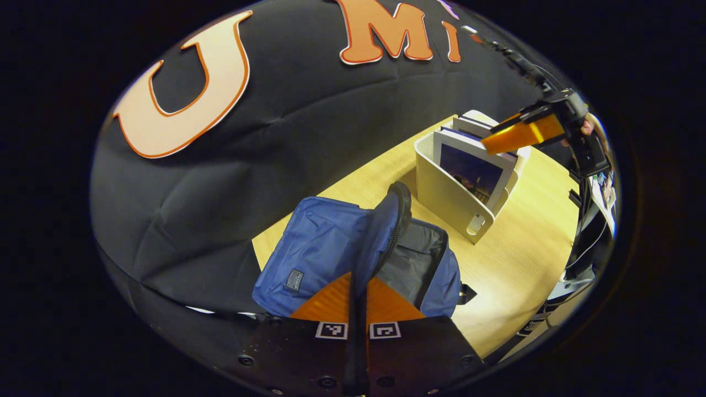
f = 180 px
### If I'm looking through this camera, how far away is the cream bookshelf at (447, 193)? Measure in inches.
Approximately 13.8in.

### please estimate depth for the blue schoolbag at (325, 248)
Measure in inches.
Approximately 14.0in.

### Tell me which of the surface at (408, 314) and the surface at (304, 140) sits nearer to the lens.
The surface at (408, 314).

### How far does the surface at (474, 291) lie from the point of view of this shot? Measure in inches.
Approximately 10.9in.

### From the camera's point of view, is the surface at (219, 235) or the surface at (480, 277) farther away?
The surface at (219, 235).

